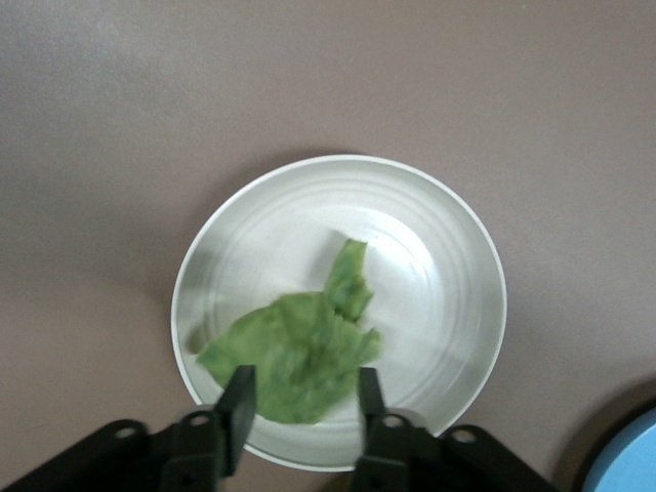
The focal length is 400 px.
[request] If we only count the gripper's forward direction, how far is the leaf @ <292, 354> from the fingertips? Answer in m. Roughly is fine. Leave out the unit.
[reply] 0.06
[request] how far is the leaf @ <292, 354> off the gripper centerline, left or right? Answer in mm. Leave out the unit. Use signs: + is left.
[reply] 12
